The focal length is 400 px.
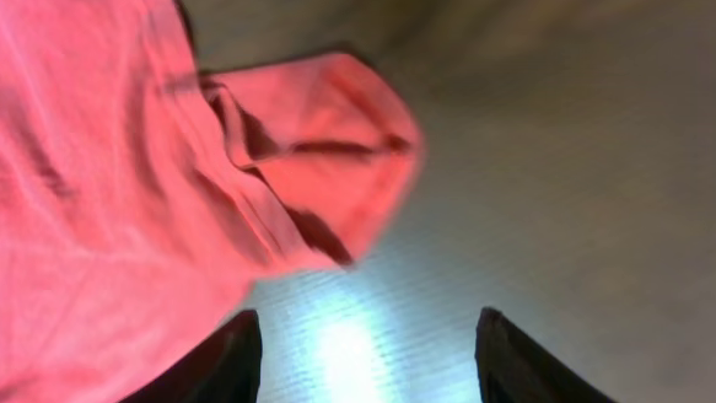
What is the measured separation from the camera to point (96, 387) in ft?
0.770

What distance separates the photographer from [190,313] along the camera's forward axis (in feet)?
0.716

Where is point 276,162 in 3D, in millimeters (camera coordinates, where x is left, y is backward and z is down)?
(40, -198, -19)

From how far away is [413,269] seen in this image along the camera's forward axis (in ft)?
0.658

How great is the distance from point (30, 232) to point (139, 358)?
9.1cm

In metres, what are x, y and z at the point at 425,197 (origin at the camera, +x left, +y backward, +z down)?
(-0.033, -0.193, -0.002)

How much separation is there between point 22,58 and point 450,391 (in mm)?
277

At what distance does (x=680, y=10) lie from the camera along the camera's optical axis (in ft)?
0.547

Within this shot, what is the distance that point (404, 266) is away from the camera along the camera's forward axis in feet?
0.658

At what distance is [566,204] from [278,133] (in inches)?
5.62

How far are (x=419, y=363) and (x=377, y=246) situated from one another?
0.219 feet

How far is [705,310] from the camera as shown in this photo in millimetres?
188

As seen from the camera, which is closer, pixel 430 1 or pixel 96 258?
pixel 430 1

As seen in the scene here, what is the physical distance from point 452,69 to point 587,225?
98 mm

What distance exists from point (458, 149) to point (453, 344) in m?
0.100

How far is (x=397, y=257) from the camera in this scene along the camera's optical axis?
7.88 inches

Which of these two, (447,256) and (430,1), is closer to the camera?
(430,1)

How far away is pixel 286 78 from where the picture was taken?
0.190 metres

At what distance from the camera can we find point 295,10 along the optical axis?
0.605 ft

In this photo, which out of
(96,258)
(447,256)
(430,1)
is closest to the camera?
(430,1)

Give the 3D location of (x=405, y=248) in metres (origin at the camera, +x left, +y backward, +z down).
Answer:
(-0.024, -0.199, 0.024)

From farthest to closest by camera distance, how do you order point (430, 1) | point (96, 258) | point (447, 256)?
point (96, 258) → point (447, 256) → point (430, 1)
